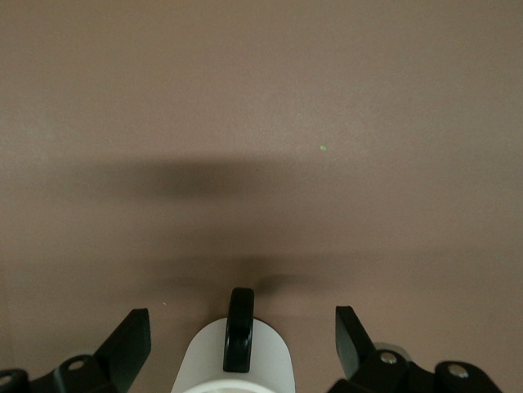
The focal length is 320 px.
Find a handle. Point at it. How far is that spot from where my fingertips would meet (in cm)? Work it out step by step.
Where the fingertips would meet: pixel (242, 313), depth ≈ 16.4 cm
Handle: pixel (239, 340), depth ≈ 19.4 cm
Ahead = object depth - fingertip depth = 19.4 - 16.4 = 3.0 cm
Right of the fingertips ≈ -0.4 cm
Down from the fingertips ≈ 2.8 cm
Straight-line distance = √(ahead² + right² + down²) = √(3.0² + (-0.4)² + 2.8²) = 4.1 cm
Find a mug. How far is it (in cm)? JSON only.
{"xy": [238, 365], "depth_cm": 18.8}
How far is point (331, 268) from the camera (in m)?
0.257
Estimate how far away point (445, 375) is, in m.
0.094
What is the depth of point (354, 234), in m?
0.253
